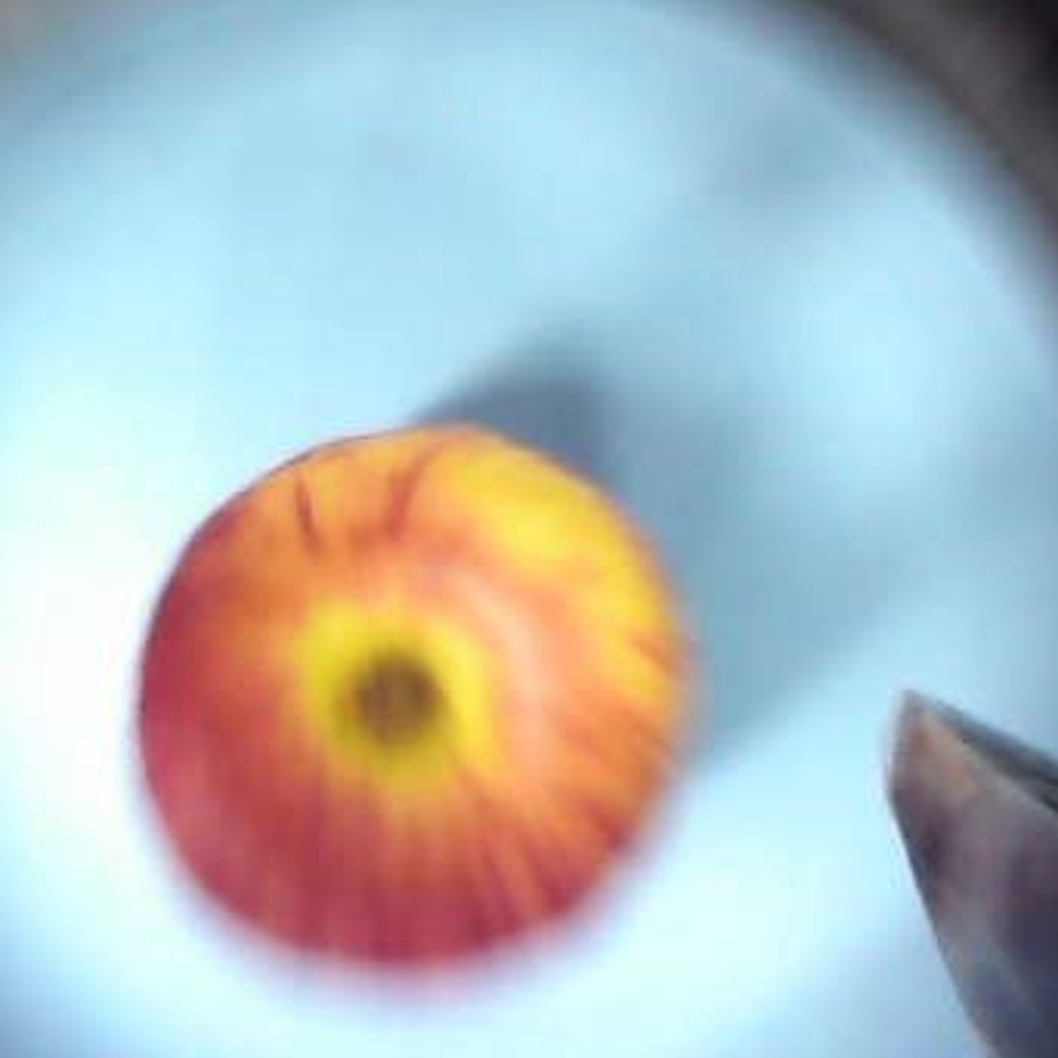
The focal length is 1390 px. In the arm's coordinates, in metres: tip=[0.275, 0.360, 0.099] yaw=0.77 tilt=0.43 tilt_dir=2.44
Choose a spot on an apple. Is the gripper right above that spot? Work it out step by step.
Apple: pixel (412, 688)
Spot straight below the gripper: (421, 710)
Gap right in the picture ≈ -0.001 m
Gap up in the picture ≈ 0.002 m
Picture right, in the arm's axes = (cos(yaw), sin(yaw)) = (cos(0.77), sin(0.77)) = (0.718, 0.696)
Picture up, in the arm's axes = (-sin(yaw), cos(yaw)) = (-0.696, 0.718)
Move = gap right × picture right + gap up × picture up = -0.001 × (0.718, 0.696) + 0.002 × (-0.696, 0.718) = (-0.002, 0.001) m
Target = tip + move = (0.275, 0.360) + (-0.002, 0.001) = (0.273, 0.361) m
Distance to move = √((-0.002)² + 0.001²) = 0.002 m
Lined up (within 0.02 m)? 0.002 < 0.02, so yes
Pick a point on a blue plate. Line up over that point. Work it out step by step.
Blue plate: pixel (332, 193)
Spot straight below the gripper: (421, 710)
Gap right in the picture ≈ -0.017 m
Gap up in the picture ≈ 0.070 m
Picture right, in the arm's axes = (cos(yaw), sin(yaw)) = (cos(0.77), sin(0.77)) = (0.718, 0.696)
Picture up, in the arm's axes = (-sin(yaw), cos(yaw)) = (-0.696, 0.718)
Move = gap right × picture right + gap up × picture up = -0.017 × (0.718, 0.696) + 0.070 × (-0.696, 0.718) = (-0.061, 0.038) m
Target = tip + move = (0.275, 0.360) + (-0.061, 0.038) = (0.214, 0.398) m
Distance to move = √((-0.061)² + 0.038²) = 0.072 m
Lined up to begin with (within 0.02 m)? 0.072 ≥ 0.02, so no
